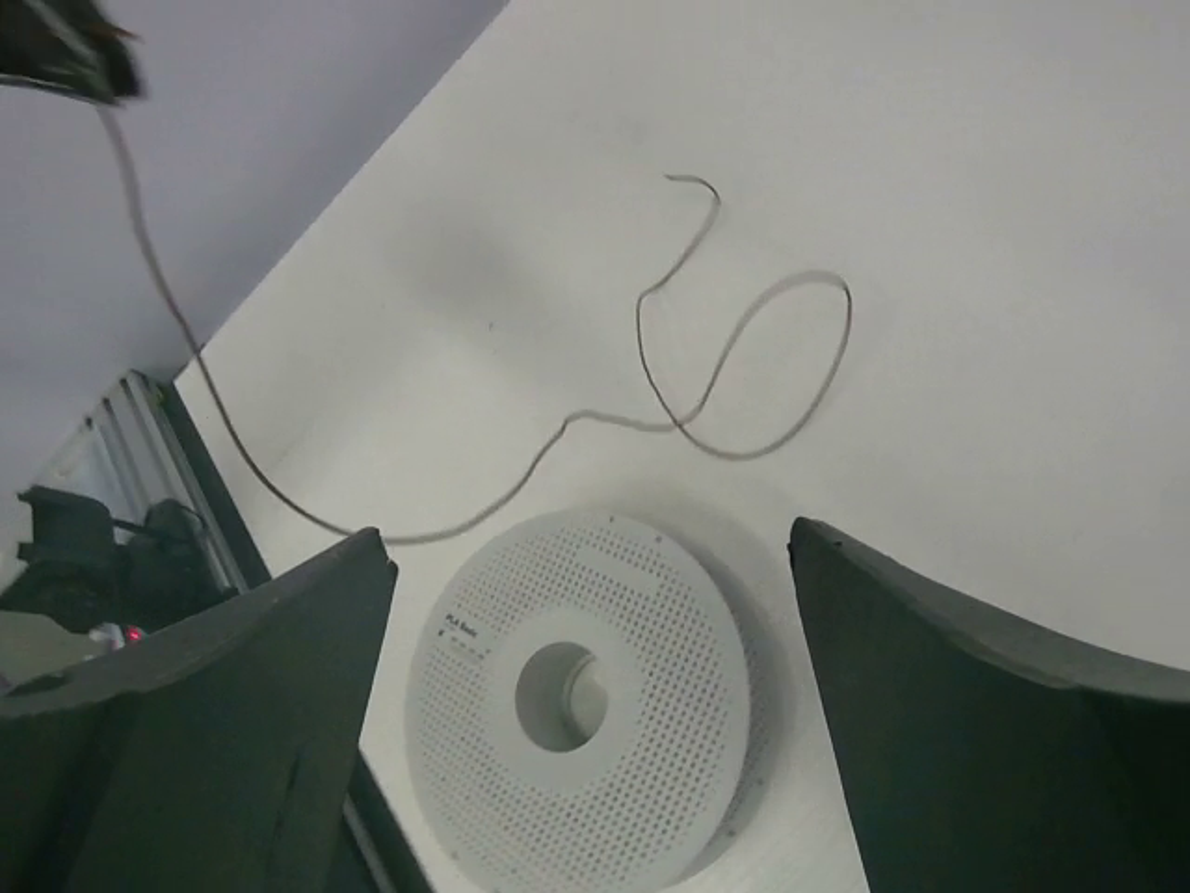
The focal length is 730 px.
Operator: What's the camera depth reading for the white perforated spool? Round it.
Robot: 34 cm from the camera.
